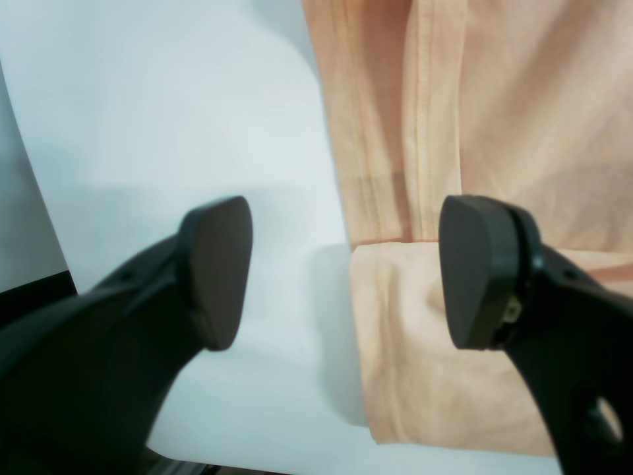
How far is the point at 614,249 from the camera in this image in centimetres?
14.8

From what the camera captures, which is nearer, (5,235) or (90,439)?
(90,439)

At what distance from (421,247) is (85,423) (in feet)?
0.495

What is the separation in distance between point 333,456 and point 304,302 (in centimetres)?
11.6

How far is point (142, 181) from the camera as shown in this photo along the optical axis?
0.256m

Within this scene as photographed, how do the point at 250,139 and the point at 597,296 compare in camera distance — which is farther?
the point at 250,139

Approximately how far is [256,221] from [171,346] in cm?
14.4

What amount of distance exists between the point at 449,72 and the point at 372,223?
0.082 m

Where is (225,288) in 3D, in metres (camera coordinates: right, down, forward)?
(-0.024, 0.014, 0.100)

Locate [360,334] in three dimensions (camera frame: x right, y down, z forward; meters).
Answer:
(0.025, 0.054, 0.198)

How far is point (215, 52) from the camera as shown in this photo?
0.684 feet

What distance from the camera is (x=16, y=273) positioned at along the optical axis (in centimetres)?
47.9

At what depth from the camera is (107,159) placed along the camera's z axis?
263 mm

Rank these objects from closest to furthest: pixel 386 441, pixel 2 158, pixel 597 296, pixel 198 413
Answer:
1. pixel 597 296
2. pixel 386 441
3. pixel 198 413
4. pixel 2 158

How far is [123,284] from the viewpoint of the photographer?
0.077 metres

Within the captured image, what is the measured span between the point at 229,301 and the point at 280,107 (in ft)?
0.432

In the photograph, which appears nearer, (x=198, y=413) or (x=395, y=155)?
(x=395, y=155)

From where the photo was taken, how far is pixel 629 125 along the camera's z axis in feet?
0.442

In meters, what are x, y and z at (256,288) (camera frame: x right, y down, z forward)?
(-0.038, 0.033, 0.238)

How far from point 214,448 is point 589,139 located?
330mm

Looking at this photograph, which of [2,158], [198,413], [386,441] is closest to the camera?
[386,441]

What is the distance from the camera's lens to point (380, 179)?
18.5 centimetres

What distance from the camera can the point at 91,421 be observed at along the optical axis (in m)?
0.066
